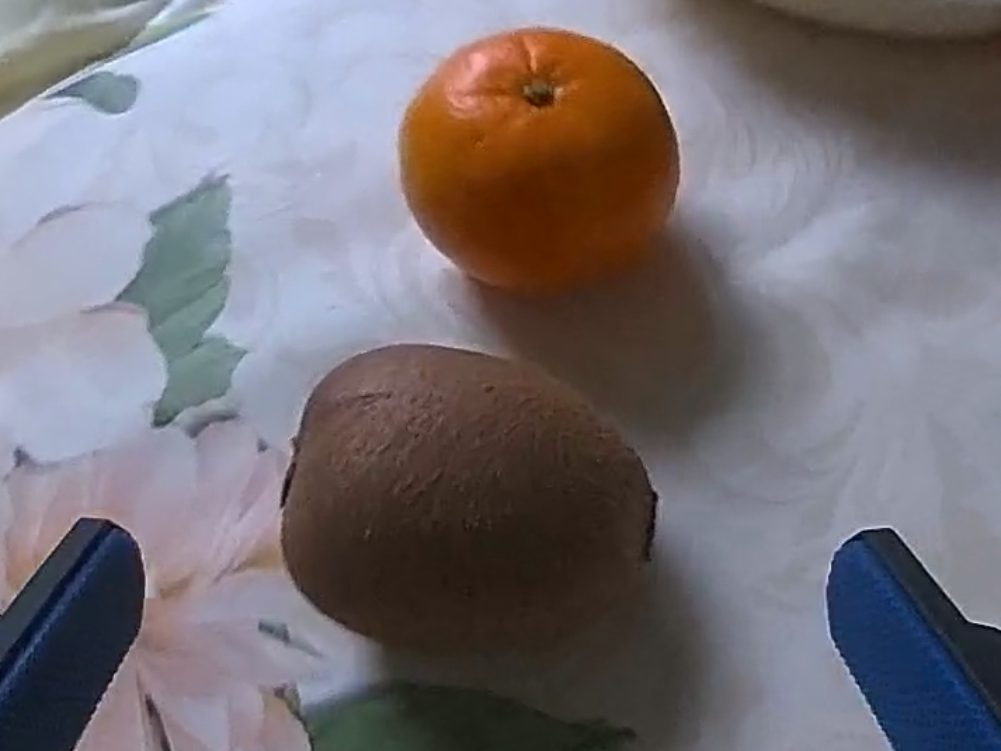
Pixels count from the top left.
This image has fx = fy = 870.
Q1. For my lab report, what is the width of the kiwi? Give it in inches.
A1. The width of the kiwi is 2.4 inches.

Q2. Which sits in front relative to the camera, the tablecloth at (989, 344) or the kiwi?
A2. Between the tablecloth and the kiwi, the one that comes first in depth is the kiwi.

Q3. The mandarin less wide than 4 inches? Reply YES or NO.
A3. YES.

